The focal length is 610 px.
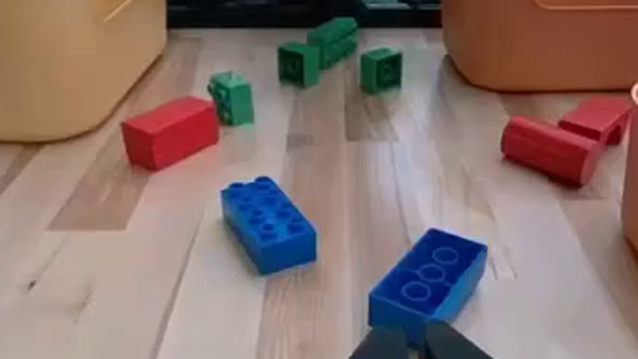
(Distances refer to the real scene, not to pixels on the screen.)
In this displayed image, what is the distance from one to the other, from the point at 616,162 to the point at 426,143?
133 mm

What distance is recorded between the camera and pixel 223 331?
284 mm

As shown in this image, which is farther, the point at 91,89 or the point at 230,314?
the point at 91,89

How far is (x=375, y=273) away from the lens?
0.319 metres

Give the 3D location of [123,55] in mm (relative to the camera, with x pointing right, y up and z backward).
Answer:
(-154, 97, -501)

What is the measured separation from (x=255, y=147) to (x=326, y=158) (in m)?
0.055

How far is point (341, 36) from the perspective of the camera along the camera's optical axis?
23.81 inches

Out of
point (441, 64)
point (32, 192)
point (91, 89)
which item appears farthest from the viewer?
point (441, 64)

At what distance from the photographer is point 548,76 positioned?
20.39 inches

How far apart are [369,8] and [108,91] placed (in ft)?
1.147

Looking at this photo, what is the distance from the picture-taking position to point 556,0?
65.0 centimetres

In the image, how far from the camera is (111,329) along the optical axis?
0.287 metres

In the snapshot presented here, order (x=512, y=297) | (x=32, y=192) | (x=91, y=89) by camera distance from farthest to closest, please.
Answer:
(x=91, y=89) → (x=32, y=192) → (x=512, y=297)

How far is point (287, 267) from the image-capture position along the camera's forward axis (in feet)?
1.061

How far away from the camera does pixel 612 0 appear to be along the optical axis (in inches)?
25.52

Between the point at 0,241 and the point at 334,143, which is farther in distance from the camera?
the point at 334,143

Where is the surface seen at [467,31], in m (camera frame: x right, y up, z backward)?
(0.127, 0.125, -0.529)

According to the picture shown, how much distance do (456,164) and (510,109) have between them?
0.113m

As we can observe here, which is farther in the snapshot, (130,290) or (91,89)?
(91,89)

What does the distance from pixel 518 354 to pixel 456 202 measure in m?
0.131

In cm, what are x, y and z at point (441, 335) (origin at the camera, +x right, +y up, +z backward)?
(1.9, -2.5, -9.4)

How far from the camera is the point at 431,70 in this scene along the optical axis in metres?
0.584

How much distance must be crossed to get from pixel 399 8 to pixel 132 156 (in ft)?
1.335
